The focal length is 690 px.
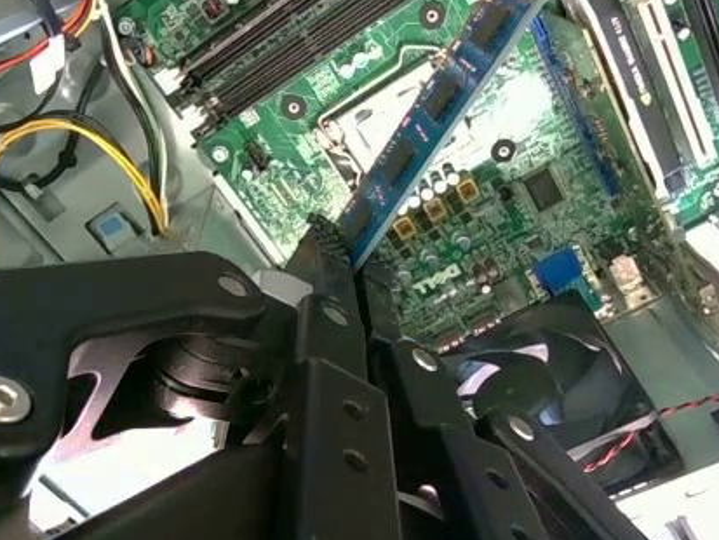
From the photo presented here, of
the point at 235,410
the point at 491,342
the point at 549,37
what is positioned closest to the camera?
the point at 235,410

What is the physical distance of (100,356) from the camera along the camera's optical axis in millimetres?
90

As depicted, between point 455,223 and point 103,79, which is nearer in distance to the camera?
point 103,79

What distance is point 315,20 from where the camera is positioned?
0.315 meters

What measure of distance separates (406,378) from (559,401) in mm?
197

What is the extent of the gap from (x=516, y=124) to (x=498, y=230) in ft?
0.184

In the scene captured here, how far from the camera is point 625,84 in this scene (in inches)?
10.68

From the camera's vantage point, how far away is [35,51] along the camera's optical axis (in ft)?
0.924

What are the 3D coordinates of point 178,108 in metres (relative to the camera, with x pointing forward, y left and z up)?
(0.323, 0.085, 0.075)

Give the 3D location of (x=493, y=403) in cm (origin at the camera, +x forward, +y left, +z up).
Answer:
(30.3, -5.7, -5.8)

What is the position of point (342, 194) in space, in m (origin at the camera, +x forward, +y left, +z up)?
(0.358, 0.010, 0.038)

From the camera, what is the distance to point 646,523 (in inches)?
10.16

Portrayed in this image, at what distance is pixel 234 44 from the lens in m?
0.314

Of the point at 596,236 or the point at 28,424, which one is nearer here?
the point at 28,424

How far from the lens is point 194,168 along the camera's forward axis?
356mm

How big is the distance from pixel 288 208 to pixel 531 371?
0.145 m

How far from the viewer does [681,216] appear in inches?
14.92

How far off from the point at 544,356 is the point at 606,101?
10.9 cm

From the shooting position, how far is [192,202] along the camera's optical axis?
1.158 ft

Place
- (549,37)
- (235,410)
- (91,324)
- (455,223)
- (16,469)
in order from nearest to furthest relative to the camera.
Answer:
(16,469)
(91,324)
(235,410)
(549,37)
(455,223)

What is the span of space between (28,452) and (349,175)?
0.293 m

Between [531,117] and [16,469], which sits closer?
[16,469]

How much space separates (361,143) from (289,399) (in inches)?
10.25
